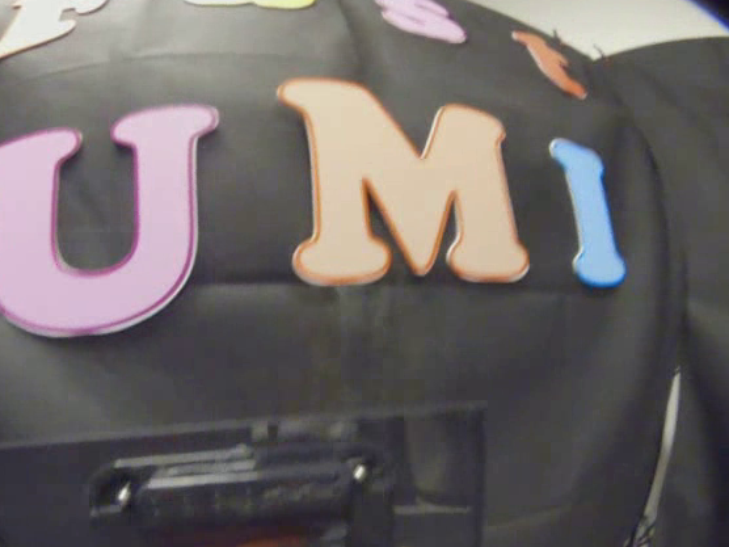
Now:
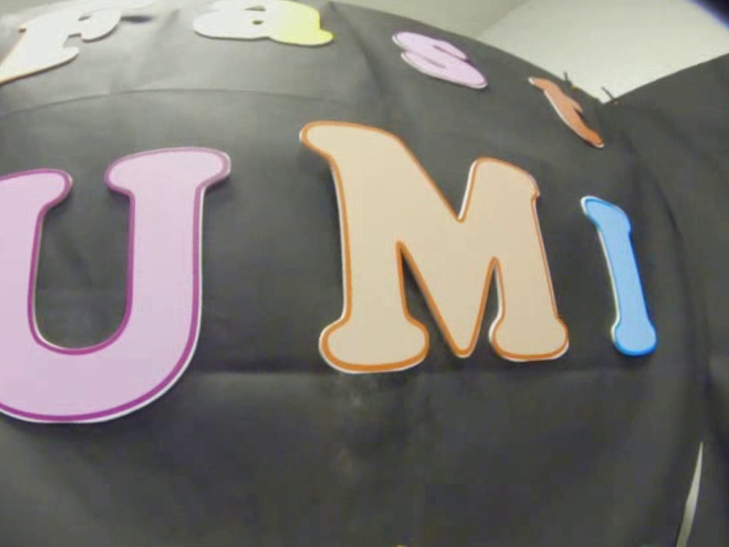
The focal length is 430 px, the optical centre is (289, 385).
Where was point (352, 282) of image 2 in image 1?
[321, 210]
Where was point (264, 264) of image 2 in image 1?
[248, 202]
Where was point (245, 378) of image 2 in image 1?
[235, 289]
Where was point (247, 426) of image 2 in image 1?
[239, 315]
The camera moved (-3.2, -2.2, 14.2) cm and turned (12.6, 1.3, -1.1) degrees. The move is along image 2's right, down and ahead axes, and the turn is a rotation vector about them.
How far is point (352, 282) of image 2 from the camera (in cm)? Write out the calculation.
Same point in image 1: (321, 210)
Lens distortion: too large to triangulate
Depth ≈ 33.8 cm
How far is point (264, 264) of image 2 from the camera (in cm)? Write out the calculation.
Same point in image 1: (248, 202)
Lens distortion: too large to triangulate
Depth ≈ 32.9 cm
